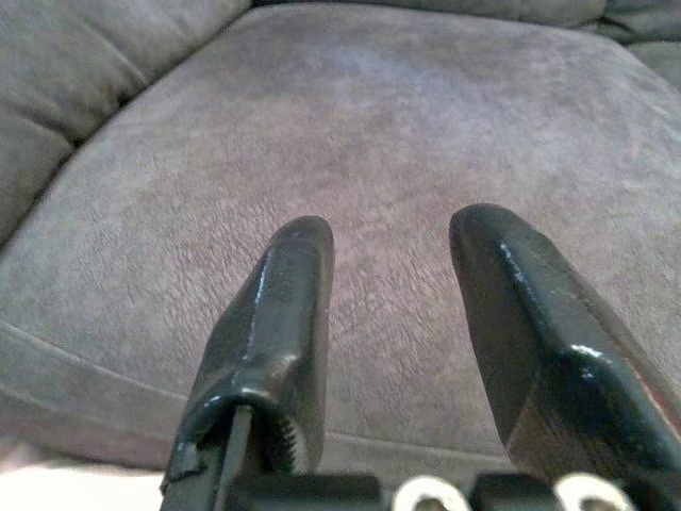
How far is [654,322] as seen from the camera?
22.7 cm

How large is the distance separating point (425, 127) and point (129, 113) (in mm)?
219

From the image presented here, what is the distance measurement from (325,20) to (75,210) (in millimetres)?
324

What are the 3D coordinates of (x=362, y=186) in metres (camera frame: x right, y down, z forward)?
(0.013, -0.035, 0.261)

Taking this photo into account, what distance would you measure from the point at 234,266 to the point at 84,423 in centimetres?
13.6

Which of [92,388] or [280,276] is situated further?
[92,388]

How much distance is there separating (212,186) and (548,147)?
0.729 ft

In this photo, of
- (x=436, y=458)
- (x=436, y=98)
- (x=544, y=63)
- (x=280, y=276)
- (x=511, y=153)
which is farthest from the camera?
(x=544, y=63)

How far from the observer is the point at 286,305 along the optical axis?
6.1cm

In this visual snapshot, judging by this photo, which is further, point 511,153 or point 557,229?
point 511,153

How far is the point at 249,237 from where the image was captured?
244 millimetres

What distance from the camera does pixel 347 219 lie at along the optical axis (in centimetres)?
24.8

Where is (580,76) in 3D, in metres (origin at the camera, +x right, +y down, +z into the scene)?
(0.208, -0.146, 0.371)

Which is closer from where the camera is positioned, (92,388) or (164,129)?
(92,388)

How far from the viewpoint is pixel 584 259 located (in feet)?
0.79

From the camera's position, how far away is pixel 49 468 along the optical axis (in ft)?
0.97

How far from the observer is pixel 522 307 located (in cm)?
6.3

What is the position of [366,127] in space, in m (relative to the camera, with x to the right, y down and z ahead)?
(0.018, -0.080, 0.293)

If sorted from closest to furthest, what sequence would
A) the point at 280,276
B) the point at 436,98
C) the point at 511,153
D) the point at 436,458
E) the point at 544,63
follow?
1. the point at 280,276
2. the point at 436,458
3. the point at 511,153
4. the point at 436,98
5. the point at 544,63

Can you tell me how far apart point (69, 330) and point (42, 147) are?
4.66 inches

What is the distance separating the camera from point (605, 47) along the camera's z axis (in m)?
0.45

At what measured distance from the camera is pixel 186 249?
243 mm

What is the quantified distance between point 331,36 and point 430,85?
13.1cm
